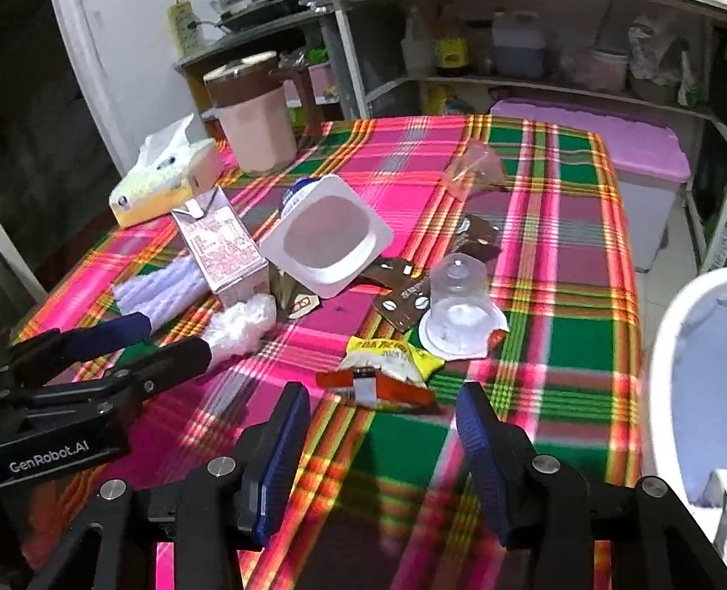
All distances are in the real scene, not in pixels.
line length point [698, 335] to point [162, 536]: 29.5 centimetres
line length point [263, 183] to point [386, 277]: 23.8 centimetres
line length point [203, 327] to point [392, 350]: 15.0 centimetres
